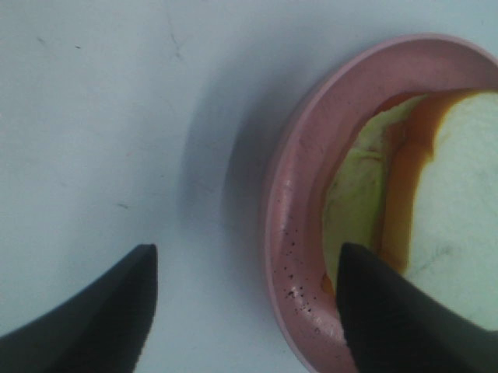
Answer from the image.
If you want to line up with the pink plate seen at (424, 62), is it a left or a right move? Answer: I'd say right.
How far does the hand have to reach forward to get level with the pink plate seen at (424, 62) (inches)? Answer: Around 5 in to go.
